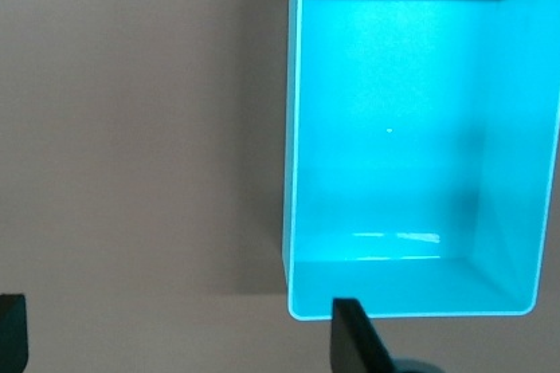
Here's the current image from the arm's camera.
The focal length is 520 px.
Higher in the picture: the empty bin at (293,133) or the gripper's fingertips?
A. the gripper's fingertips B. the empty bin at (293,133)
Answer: B
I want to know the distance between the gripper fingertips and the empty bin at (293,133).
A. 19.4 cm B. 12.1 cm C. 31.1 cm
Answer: C
